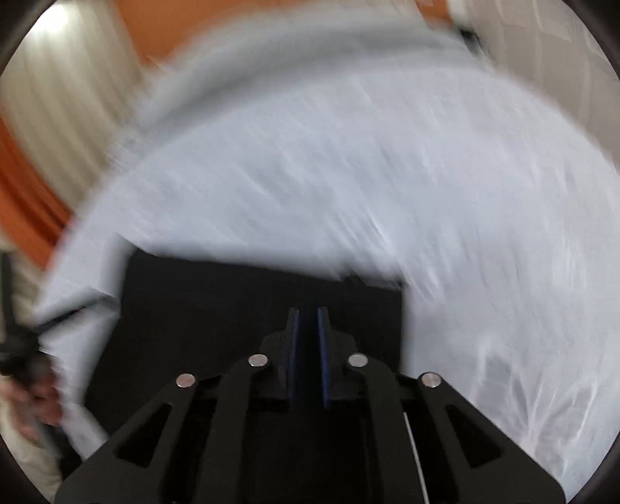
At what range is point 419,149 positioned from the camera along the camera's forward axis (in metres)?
0.239

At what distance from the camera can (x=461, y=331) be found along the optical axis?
4.91 inches

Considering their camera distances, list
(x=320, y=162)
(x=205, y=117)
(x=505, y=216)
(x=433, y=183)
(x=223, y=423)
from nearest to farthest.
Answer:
1. (x=223, y=423)
2. (x=505, y=216)
3. (x=433, y=183)
4. (x=320, y=162)
5. (x=205, y=117)

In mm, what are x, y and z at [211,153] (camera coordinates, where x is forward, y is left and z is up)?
(394, 181, 186)

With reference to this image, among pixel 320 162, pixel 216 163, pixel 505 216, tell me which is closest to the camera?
pixel 505 216

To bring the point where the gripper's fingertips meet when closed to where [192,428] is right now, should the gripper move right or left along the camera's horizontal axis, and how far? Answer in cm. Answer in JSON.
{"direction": "left", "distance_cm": 3.5}

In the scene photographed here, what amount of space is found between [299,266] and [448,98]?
415 mm

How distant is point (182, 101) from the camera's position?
0.675 metres

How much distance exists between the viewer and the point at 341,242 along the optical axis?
193 millimetres

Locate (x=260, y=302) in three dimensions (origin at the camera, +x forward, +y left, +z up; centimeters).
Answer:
(15.5, 3.2, -3.4)

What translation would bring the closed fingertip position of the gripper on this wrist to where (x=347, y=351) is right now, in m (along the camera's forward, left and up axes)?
(-0.045, -0.014, -0.001)

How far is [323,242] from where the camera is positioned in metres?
0.198

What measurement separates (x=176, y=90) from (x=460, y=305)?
1.012 metres

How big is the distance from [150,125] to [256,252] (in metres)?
0.934

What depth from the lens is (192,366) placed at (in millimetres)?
145

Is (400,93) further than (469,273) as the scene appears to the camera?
Yes

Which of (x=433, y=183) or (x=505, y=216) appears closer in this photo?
(x=505, y=216)

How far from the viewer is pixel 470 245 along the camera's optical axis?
156 mm

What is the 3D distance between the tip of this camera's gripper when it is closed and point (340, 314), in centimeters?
1.9

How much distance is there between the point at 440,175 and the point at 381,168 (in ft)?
0.211

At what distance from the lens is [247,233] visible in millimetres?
231

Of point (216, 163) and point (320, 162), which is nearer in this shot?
point (320, 162)

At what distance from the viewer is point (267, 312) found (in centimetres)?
14.9

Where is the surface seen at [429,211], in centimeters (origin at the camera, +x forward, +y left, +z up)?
(18.6, -10.5, 3.5)

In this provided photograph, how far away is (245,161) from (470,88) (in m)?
0.494

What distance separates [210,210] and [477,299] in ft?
0.950

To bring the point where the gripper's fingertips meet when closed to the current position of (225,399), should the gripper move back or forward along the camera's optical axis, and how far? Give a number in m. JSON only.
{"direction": "back", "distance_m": 0.072}
